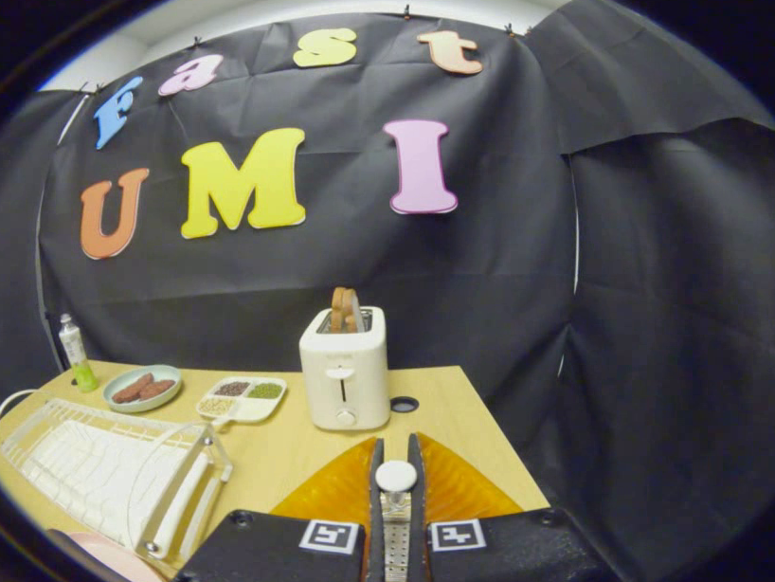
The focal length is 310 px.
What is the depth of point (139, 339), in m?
0.662
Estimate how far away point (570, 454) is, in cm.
70.9
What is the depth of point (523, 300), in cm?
76.2
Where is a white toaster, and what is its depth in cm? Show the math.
Position in the image: (345, 367)
Edge pixels: (302, 371), (387, 367)
Apparent span = √((387 - 302)² + (371 - 367)²) = 85 px
True span ≈ 11.6 cm
Depth = focal length × true span / apparent span = 310 × 11.6 / 85 = 42.3 cm
